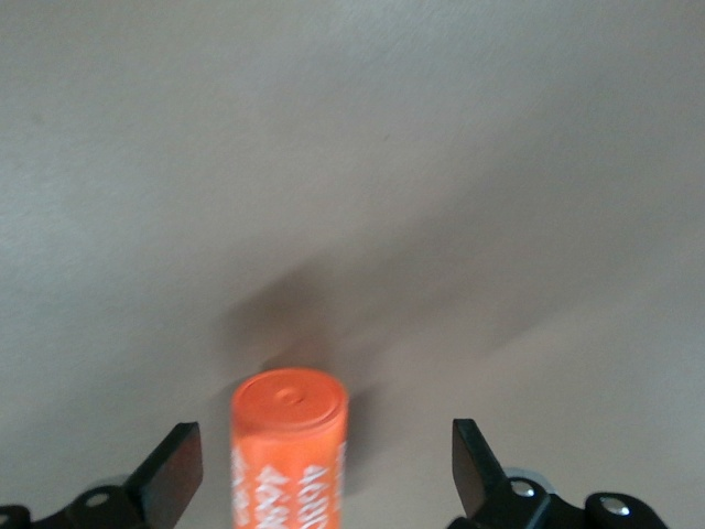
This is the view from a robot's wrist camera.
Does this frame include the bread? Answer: no
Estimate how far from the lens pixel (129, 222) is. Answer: around 161 millimeters
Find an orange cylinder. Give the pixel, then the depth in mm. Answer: (289, 446), 157 millimeters
